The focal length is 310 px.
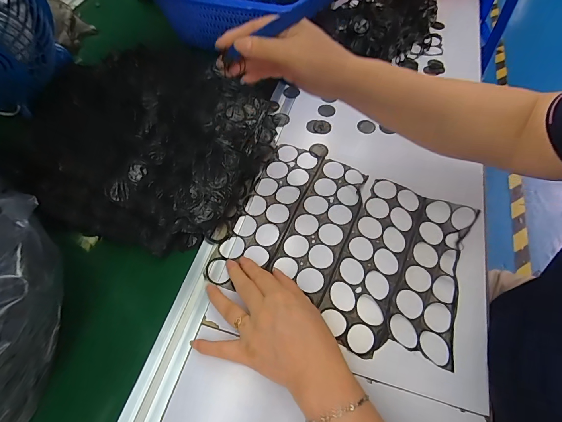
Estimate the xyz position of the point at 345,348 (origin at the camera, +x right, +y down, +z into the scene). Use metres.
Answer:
(0.068, 0.144, 0.324)

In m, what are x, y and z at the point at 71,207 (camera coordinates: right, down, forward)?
(-0.267, -0.004, 0.399)

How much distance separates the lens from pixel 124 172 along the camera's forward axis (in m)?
0.408

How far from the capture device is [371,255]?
37.7 centimetres

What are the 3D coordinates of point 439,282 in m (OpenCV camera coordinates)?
(0.183, 0.083, 0.357)

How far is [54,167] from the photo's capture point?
16.40 inches

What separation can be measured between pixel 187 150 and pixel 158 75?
181mm

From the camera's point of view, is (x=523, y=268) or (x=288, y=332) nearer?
(x=288, y=332)

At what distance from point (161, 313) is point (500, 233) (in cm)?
121.2

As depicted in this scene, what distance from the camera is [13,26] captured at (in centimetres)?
40.7

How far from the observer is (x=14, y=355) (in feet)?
0.827

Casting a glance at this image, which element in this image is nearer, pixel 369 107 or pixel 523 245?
pixel 369 107

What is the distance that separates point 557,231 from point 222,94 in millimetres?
1261

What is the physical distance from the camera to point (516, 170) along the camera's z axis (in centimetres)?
34.8

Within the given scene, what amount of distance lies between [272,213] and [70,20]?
1.993ft

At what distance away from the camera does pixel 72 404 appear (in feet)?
1.214

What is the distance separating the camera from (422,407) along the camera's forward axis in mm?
298

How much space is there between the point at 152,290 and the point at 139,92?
0.982ft

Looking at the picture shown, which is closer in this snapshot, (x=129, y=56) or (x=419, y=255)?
(x=419, y=255)

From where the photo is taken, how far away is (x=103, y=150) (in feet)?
1.407

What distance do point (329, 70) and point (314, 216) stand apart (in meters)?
0.175

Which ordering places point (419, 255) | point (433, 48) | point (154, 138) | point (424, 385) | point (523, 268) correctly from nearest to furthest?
1. point (424, 385)
2. point (419, 255)
3. point (154, 138)
4. point (433, 48)
5. point (523, 268)

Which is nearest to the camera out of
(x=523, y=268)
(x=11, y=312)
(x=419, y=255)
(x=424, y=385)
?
(x=11, y=312)
